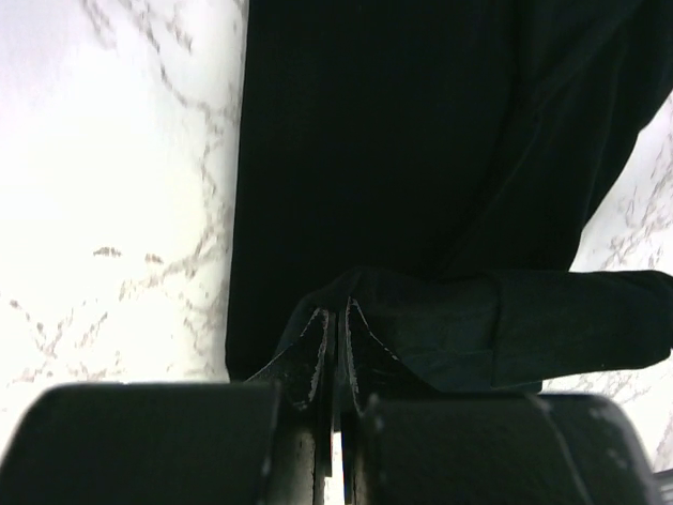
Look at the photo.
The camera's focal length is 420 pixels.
- What's the z-distance of the spot at pixel (550, 36) from the camera?
- ~20 cm
- What's the z-distance of the spot at pixel (176, 276) from the camera?
- ~21 cm
- What's the z-distance of the black t-shirt at (422, 157) from the camera?
- ~21 cm
- What's the z-distance of the spot at pixel (211, 131) from the camera?
- ~18 cm
- What's the z-distance of the spot at pixel (577, 293) from the camera?
- ~17 cm
- What's the z-distance of the spot at pixel (583, 14) from the camera?
- ~19 cm
- farther from camera: the spot at pixel (546, 151) than the spot at pixel (283, 59)? Write 1 for yes and 0 for no.
- 1
